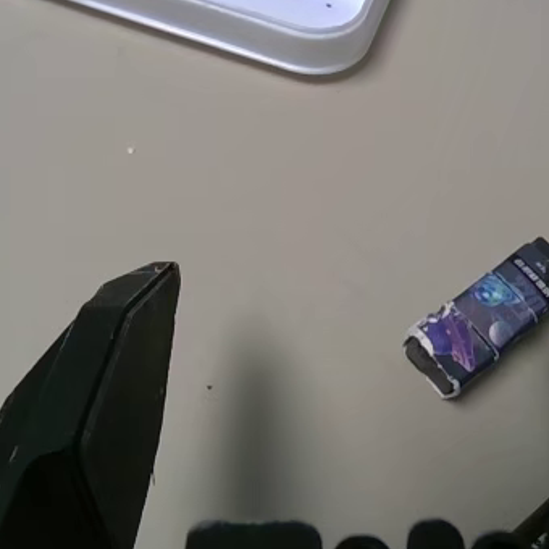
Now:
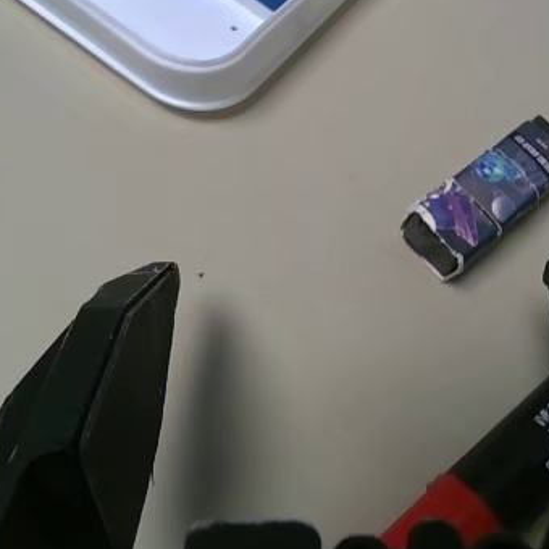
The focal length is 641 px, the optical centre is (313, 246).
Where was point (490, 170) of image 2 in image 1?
[489, 294]
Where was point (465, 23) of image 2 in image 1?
[474, 138]
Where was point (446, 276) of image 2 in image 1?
[446, 395]
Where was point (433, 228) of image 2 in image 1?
[431, 353]
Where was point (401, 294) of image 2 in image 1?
[400, 412]
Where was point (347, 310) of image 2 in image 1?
[348, 427]
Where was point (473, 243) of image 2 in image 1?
[470, 368]
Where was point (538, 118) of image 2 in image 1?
[539, 240]
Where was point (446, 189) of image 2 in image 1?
[445, 313]
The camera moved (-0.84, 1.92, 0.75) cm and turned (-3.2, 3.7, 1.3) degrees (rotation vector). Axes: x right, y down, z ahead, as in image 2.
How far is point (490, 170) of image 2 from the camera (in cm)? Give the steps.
Match in image 1: (489, 294)
Lens distortion: small
With the camera's turn undone = (489, 294) rotated by (3.2, -3.7, -1.3) degrees = (445, 254)
Parallax in y = 254 - 170 = 84 px
Pixels from centre = 254 - 246 = 8 px
Depth = (focal length · move down - pixels from centre · move ahead) / parallax = (641 · 1.92 - 8 · 0.75) / 84 = (1230.72 - 6) / 84 = 1224.72 / 84 = 14.6 cm
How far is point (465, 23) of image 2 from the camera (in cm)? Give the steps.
Match in image 1: (474, 138)
Lens distortion: small
With the camera's turn undone = (474, 138) rotated by (3.2, -3.7, -1.3) degrees = (429, 99)
Parallax in y = 99 - 23 = 76 px
Pixels from centre = 99 - 246 = -147 px
Depth = (focal length · move down - pixels from centre · move ahead) / parallax = (641 · 1.92 - (-147) · 0.75) / 76 = (1230.72 - (-110.25)) / 76 = 1340.97 / 76 = 17.6 cm
